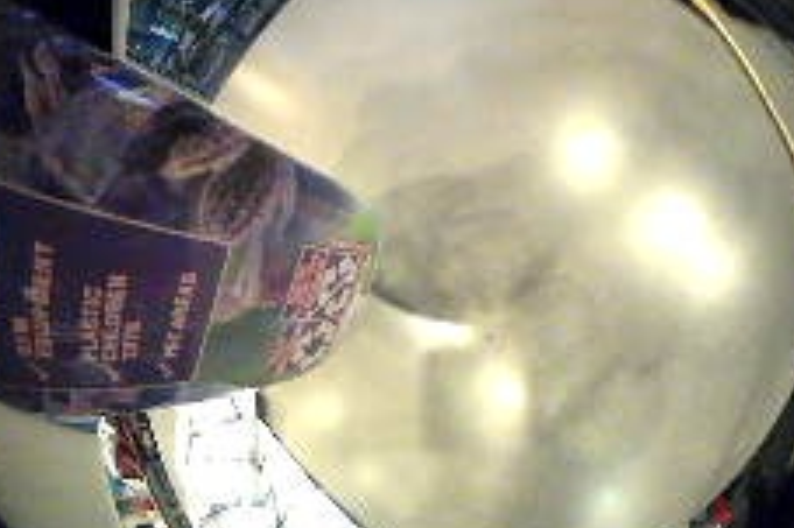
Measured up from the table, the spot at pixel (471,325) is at 0.0 centimetres.
